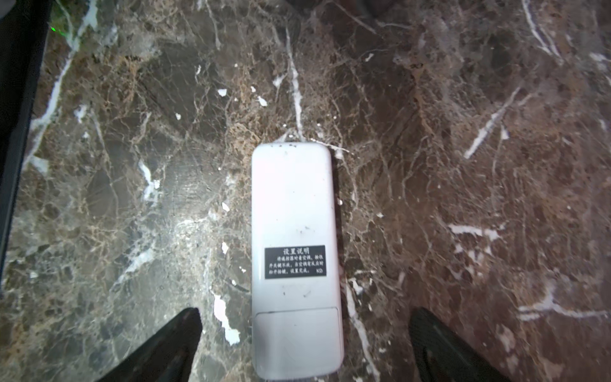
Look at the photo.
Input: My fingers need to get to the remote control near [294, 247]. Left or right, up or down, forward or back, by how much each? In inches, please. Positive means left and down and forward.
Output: 0.1, -0.1, 1.8
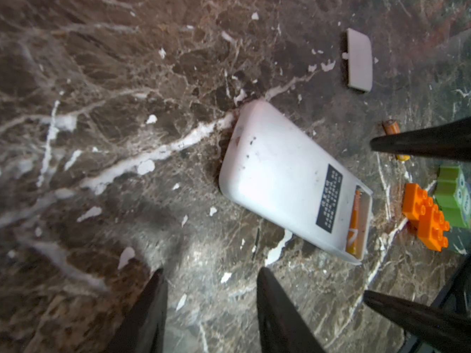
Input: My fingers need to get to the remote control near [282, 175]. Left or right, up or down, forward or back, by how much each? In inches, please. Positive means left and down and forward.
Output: -1.6, -0.7, 1.8
